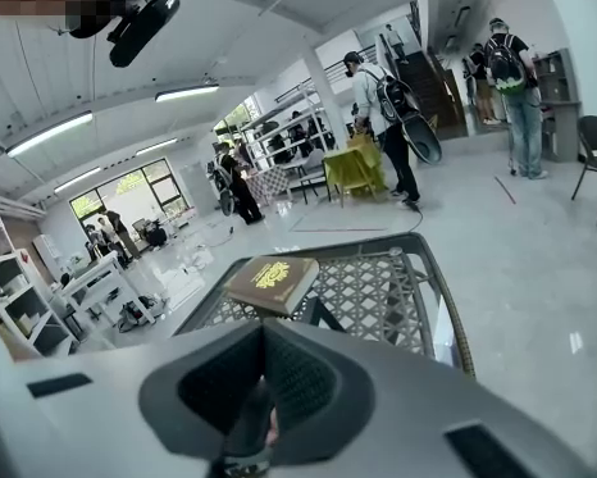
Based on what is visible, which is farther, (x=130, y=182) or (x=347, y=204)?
(x=130, y=182)

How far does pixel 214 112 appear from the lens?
13.526ft

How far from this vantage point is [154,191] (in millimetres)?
4260

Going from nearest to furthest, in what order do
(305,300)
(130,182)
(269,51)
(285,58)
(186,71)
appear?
(305,300) < (186,71) < (269,51) < (285,58) < (130,182)

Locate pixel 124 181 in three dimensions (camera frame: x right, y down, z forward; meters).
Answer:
(-4.583, -1.511, 3.757)

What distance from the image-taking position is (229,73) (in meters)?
2.852

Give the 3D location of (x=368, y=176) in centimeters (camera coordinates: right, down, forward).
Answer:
(84.4, -72.9, 223.0)

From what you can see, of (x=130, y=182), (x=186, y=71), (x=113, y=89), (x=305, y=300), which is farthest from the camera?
(x=130, y=182)

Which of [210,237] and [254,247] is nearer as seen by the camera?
[254,247]

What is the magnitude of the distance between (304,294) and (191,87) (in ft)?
11.337

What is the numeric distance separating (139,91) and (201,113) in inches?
88.10

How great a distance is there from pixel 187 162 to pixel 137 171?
1449 millimetres

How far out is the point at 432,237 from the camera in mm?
1418

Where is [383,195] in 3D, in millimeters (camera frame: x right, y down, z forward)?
(1091, -535, 2397)

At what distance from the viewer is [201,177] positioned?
4.805 meters

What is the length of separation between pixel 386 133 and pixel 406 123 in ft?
0.714

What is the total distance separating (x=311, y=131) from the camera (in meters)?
3.294

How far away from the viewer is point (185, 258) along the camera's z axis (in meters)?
2.908

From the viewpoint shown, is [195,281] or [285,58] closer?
[195,281]

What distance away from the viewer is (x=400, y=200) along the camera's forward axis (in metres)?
2.123

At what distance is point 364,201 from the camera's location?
8.035ft

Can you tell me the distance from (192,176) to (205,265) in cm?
349.4

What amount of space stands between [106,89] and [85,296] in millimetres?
2689
